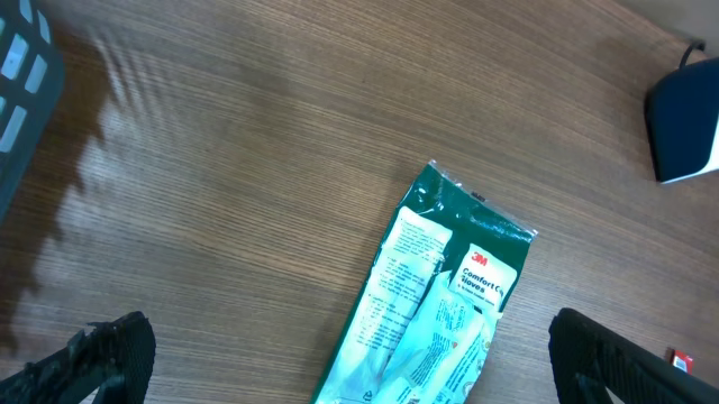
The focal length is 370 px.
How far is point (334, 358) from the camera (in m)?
0.283
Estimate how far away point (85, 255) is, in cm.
25.0
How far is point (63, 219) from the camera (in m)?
0.247
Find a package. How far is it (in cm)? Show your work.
Pixel: (445, 271)
Endpoints: (367, 279), (492, 335)
Span in pixels = √((492 − 367)² + (335 − 279)²) = 137 px
Physical span ≈ 11.4 cm
Depth = focal length × physical span ÷ span in pixels = 370 × 11.4 ÷ 137 = 30.8 cm
